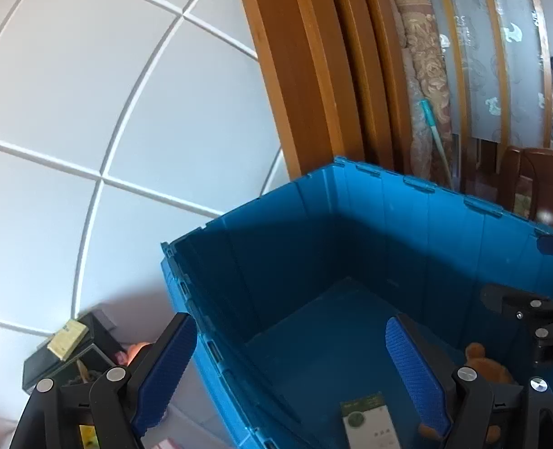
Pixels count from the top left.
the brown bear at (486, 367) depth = 11.8 inches
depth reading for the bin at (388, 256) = 21.2 inches
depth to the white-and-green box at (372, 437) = 12.7 inches
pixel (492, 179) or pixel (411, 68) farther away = Pixel (492, 179)
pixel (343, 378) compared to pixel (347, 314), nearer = Pixel (343, 378)
